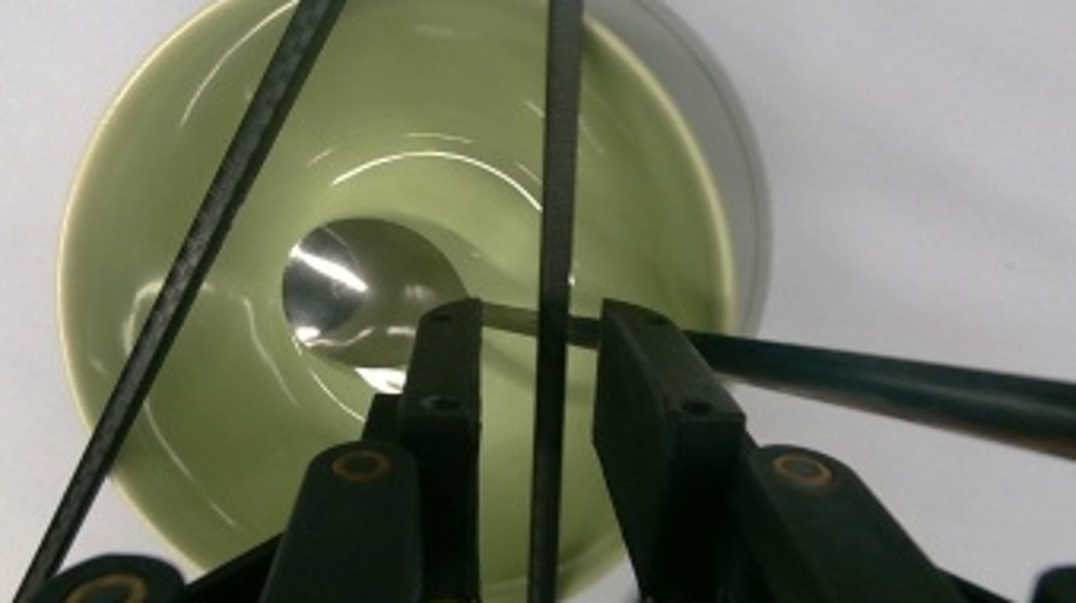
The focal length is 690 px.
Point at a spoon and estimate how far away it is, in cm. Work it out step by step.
Location: (366, 277)
Edge pixels: (311, 351), (412, 233)
Size in the image = √((412 - 311)² + (351 - 233)²) = 155 px
Actual size ≈ 3.8 cm
Depth = focal length · actual size / size in the image = 690 · 3.8 / 155 = 16.9 cm
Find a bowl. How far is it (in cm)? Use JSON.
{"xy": [411, 144], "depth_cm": 16.8}
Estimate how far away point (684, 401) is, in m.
0.073
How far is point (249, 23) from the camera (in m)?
0.122
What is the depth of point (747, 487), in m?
0.068
